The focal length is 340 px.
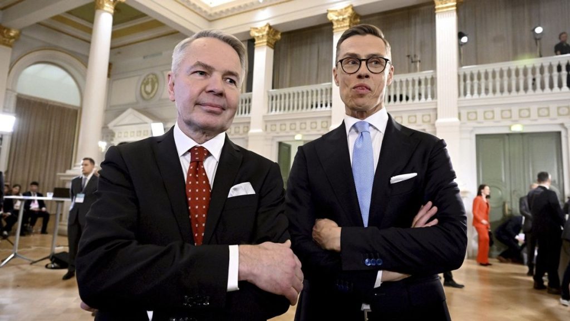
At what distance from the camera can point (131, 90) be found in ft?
43.2

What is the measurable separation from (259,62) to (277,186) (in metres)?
9.89

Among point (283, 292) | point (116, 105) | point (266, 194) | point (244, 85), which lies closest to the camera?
point (283, 292)

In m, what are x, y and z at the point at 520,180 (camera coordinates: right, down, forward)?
(5.23, 0.45, 7.56)

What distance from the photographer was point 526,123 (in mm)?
7281

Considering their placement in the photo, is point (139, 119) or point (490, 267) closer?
point (490, 267)

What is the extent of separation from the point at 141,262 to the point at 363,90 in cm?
100

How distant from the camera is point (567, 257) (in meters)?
4.50

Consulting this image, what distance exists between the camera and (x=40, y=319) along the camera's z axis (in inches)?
118

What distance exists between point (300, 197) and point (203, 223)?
47 cm

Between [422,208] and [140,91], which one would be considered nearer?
[422,208]

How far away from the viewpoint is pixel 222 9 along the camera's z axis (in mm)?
10859

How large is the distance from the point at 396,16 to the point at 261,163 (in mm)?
10847

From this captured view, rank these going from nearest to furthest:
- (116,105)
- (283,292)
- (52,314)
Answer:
1. (283,292)
2. (52,314)
3. (116,105)

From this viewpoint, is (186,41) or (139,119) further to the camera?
(139,119)

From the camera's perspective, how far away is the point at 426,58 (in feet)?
33.0

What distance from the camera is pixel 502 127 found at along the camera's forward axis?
24.8 feet

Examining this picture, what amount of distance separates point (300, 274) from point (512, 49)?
10.8m

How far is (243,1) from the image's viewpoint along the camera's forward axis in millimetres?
10555

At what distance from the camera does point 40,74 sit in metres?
12.6

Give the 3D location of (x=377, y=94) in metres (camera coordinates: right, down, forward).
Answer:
(0.38, -0.27, 1.38)

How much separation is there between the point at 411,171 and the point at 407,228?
0.75 feet

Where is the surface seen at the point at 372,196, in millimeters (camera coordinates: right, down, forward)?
(328, 134, 1277)
